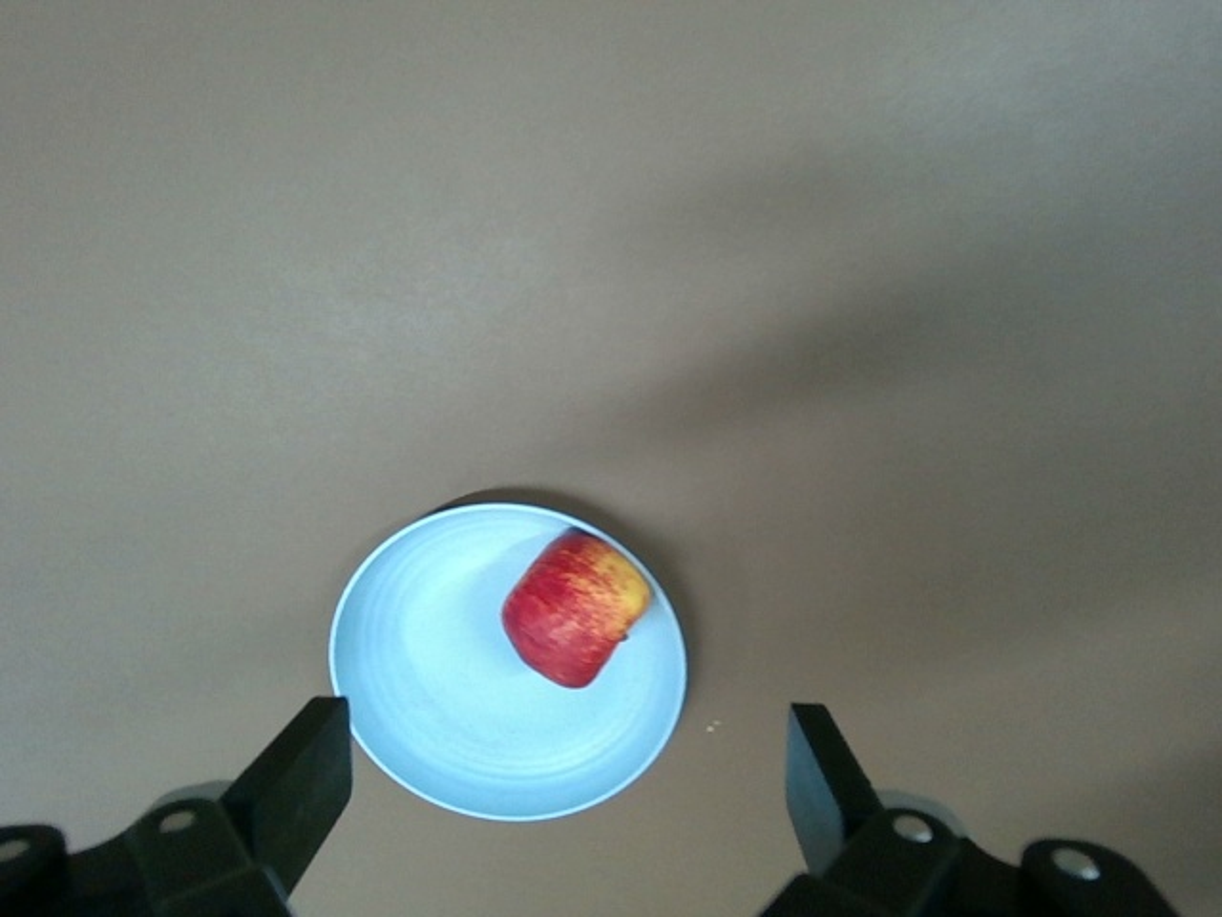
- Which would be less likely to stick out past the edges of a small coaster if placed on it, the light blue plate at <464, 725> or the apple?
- the apple
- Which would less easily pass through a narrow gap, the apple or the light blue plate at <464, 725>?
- the light blue plate
